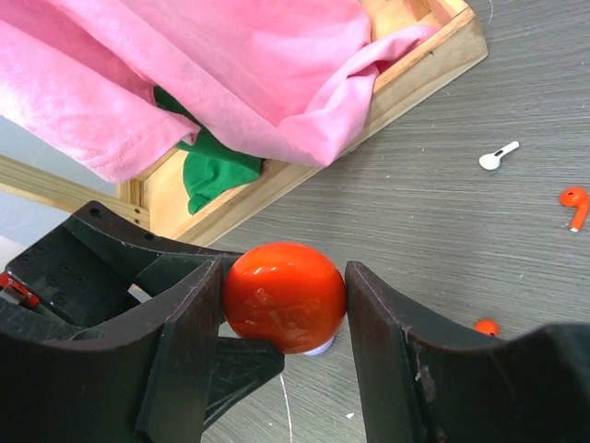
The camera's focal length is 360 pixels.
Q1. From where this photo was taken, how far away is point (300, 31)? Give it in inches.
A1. 15.5 inches.

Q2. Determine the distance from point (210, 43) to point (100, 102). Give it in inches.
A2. 6.4 inches.

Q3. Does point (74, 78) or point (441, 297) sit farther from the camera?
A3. Point (441, 297).

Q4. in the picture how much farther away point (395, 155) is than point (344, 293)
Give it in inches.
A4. 9.3 inches.

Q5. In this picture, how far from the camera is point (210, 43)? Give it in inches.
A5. 12.7 inches.

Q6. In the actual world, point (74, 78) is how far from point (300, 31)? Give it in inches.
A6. 10.9 inches.

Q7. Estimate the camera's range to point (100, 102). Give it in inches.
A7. 7.7 inches.

